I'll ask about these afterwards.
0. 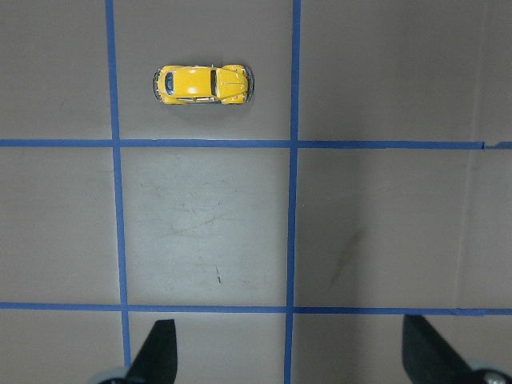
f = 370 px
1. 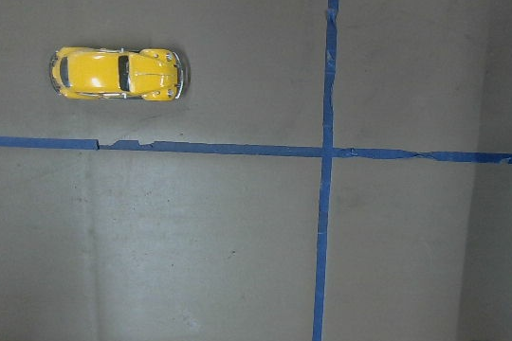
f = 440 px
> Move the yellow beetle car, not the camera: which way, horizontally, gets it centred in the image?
Right.
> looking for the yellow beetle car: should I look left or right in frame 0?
Left.
